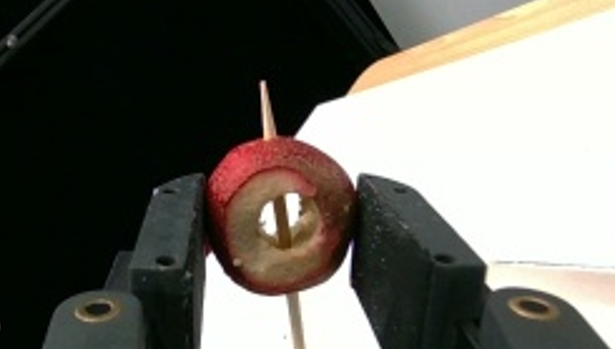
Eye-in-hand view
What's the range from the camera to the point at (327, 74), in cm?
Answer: approx. 173.8 centimeters
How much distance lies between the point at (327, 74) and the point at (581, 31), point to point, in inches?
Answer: approx. 53.3 inches
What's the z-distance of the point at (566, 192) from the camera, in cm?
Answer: approx. 30.6 centimeters
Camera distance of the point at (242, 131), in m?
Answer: approx. 1.523 meters
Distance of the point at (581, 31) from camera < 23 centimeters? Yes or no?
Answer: no
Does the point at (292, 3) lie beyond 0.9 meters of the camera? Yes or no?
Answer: yes
